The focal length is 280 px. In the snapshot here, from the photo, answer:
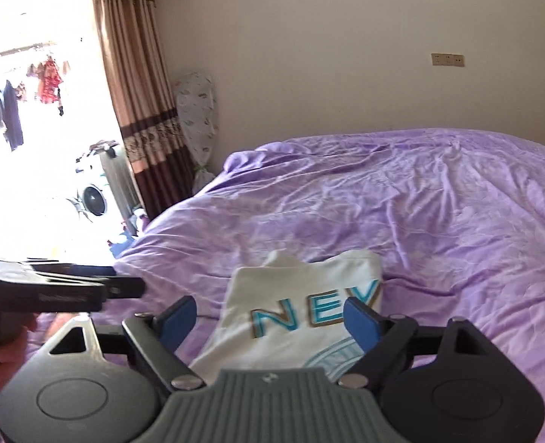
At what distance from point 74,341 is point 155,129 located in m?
1.965

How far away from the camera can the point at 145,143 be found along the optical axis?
5.520ft

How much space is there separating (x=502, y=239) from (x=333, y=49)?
181.1 centimetres

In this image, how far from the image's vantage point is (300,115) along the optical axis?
79.33 inches

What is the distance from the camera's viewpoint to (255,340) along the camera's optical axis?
0.371 metres

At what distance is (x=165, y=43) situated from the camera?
1.940 metres

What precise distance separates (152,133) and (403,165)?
5.141 feet

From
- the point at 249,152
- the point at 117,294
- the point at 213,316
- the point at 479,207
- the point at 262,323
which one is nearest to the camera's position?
the point at 117,294

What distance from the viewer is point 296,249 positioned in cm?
60.4

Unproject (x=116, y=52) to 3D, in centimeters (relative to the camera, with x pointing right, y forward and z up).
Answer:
(-101.2, 140.1, 112.1)

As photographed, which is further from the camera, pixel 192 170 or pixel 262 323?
pixel 192 170

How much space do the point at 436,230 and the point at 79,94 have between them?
2847mm

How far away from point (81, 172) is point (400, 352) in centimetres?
258.3

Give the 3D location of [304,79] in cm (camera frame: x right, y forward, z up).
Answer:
(23.7, 187.9, 103.6)

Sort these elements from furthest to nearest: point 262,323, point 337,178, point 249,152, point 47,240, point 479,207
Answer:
point 47,240 → point 249,152 → point 337,178 → point 479,207 → point 262,323

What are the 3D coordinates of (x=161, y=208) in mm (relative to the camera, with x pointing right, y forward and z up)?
(-761, 1856, 93)

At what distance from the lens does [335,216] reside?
2.235 ft

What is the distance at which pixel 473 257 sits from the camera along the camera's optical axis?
42.4cm

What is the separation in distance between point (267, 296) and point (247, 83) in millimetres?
1953

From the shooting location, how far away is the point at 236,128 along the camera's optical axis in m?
2.197

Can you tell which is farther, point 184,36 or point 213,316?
point 184,36

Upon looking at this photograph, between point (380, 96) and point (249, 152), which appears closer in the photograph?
point (249, 152)

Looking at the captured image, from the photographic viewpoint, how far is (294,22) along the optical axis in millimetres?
1687
